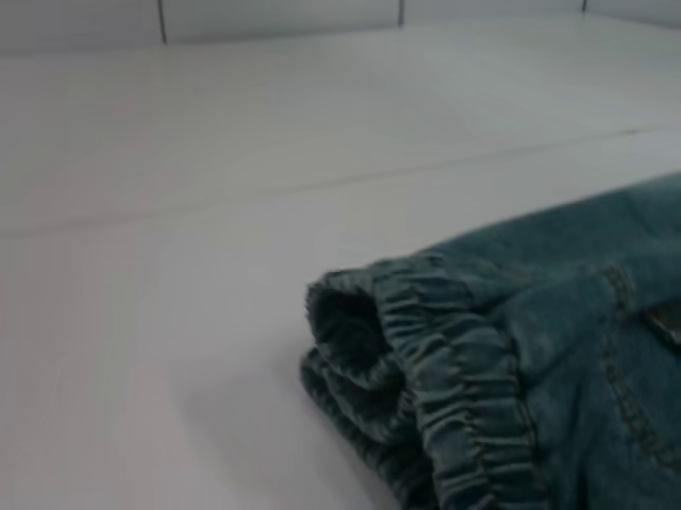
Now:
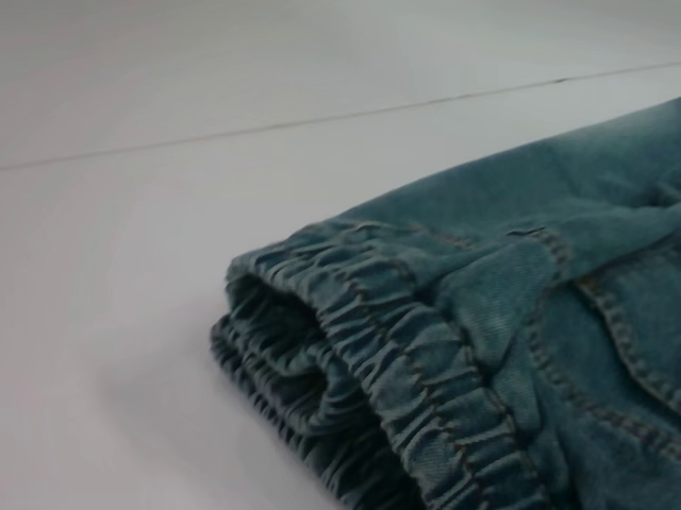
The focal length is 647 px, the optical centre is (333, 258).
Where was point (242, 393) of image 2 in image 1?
[326, 416]
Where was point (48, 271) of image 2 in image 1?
[147, 307]
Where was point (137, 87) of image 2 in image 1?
[222, 143]
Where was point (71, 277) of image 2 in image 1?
[168, 312]
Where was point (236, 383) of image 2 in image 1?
[321, 406]
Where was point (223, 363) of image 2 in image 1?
[311, 390]
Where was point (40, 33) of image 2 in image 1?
[134, 97]
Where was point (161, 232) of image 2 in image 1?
[246, 272]
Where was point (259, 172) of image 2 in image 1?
[335, 218]
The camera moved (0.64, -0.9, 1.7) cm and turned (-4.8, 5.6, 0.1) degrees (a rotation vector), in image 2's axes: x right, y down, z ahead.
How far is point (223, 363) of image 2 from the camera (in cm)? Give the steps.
In image 1: (311, 390)
Lens distortion: small
With the camera's turn undone = (311, 390) rotated by (4.8, -5.6, -0.1) degrees = (248, 335)
Disparity in y = 335 - 363 = -28 px
Pixels from centre = 335 - 258 = 77 px
Depth = (focal length · move down - pixels from centre · move ahead) / disparity = (647 · (-0.9) - 77 · 1.7) / (-28) = (-582.3 - 130.9) / (-28) = -713.2 / (-28) = 25.5 cm
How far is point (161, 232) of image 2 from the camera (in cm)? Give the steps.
In image 1: (246, 272)
Lens distortion: small
With the camera's turn undone = (246, 272) rotated by (4.8, -5.6, -0.1) degrees = (180, 218)
Disparity in x = 180 - 161 = 19 px
Pixels from centre = 180 - 333 = -153 px
Depth = (focal length · move right - pixels from centre · move ahead) / disparity = (647 · 0.64 - (-153) · 1.7) / 19 = (414.08 - (-260.1)) / 19 = 674.18 / 19 = 35.5 cm
